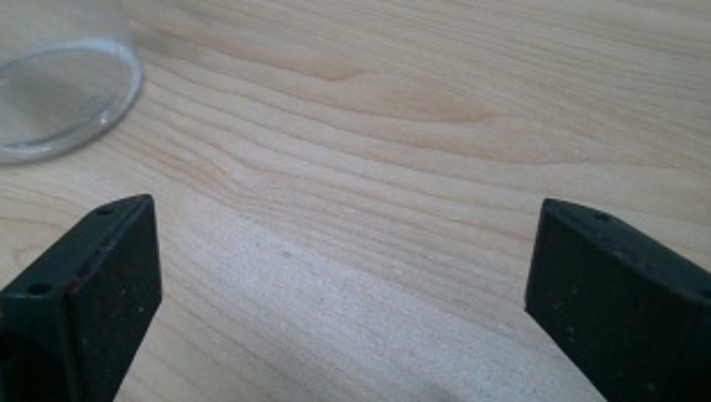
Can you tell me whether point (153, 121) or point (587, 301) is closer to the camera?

point (587, 301)

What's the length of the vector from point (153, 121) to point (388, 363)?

0.120 m

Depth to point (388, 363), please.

0.127 m

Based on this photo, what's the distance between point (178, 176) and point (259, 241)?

0.039 m

